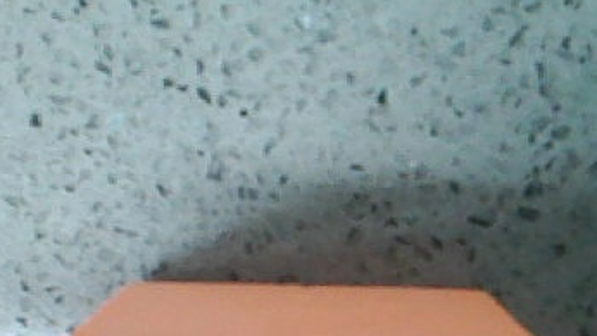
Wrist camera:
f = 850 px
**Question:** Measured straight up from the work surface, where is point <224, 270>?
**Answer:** Measured up from the work surface, point <224, 270> is at 0.0cm.

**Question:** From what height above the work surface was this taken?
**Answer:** The lens's height over the work surface is 14.9cm.

